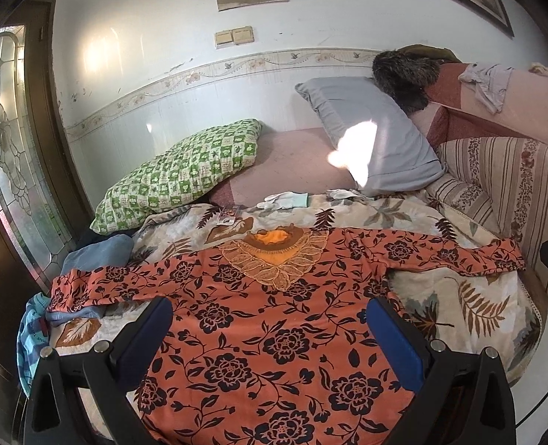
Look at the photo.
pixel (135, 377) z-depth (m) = 0.059
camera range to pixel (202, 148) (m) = 0.721
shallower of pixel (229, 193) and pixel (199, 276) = pixel (199, 276)
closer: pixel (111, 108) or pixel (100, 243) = pixel (100, 243)
